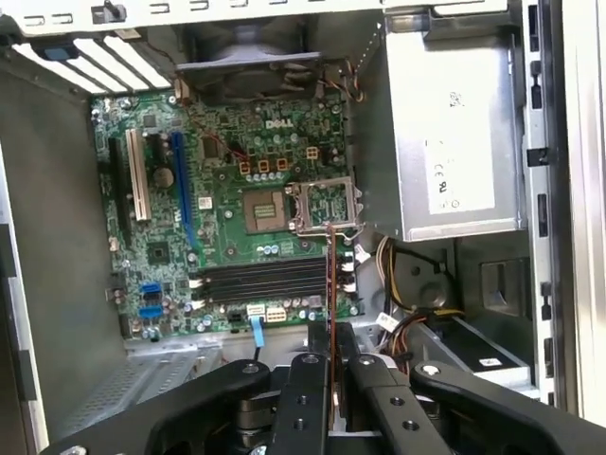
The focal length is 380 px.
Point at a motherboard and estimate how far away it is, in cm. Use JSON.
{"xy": [222, 196], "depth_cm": 37.4}
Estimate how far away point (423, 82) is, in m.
0.23
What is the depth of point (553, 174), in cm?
22.7
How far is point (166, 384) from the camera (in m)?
0.32
